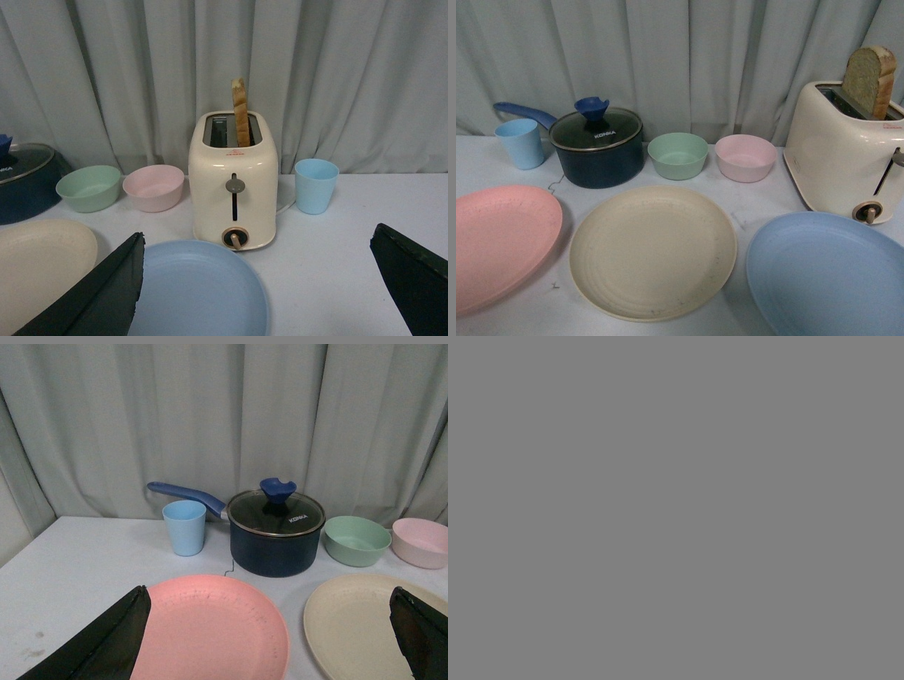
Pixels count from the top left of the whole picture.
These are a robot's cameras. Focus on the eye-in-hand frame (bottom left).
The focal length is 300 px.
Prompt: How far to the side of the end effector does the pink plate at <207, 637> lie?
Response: Looks like 4.7 cm left.

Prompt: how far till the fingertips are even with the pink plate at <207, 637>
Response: 18.8 cm from the fingertips.

